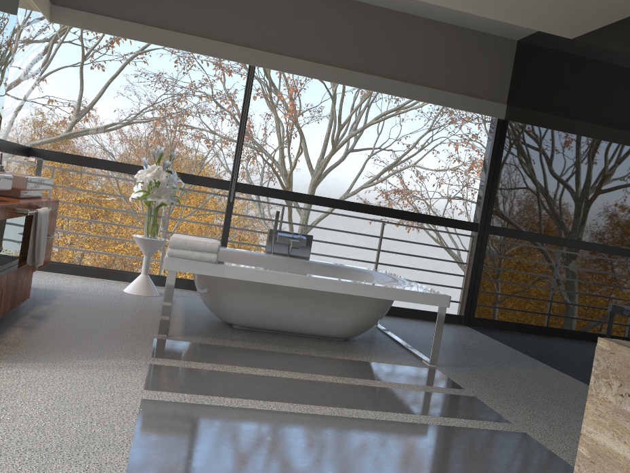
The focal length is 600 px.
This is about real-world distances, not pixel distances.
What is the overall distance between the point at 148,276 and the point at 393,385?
2.53 m

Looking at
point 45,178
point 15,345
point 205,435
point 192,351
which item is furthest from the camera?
point 45,178

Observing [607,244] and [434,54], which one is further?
[434,54]

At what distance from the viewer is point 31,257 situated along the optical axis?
3.60 m

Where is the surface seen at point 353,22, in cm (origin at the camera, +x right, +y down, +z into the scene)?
(37, -207, 579)

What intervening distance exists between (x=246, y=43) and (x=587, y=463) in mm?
4756

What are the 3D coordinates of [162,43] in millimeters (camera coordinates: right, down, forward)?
(-1383, -1751, 5422)

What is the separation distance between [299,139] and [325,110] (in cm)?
54

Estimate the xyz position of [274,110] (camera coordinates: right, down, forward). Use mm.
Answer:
(-1151, -3589, 17121)

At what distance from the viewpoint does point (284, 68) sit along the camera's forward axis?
18.6 feet

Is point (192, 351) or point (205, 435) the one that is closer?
point (205, 435)

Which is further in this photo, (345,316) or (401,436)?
(345,316)

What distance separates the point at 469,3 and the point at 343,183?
318 centimetres

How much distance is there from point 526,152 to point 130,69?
4808mm

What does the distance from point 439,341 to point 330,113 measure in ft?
51.7

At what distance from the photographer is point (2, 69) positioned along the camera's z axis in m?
4.18

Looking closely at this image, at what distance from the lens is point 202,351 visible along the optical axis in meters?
3.59

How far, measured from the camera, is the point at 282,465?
2.20 meters

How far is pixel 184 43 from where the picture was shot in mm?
5461

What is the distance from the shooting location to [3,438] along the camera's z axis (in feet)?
6.74

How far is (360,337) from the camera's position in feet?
15.7

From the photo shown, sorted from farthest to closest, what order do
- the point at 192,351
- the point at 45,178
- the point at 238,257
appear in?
the point at 238,257, the point at 45,178, the point at 192,351

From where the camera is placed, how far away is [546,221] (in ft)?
17.1
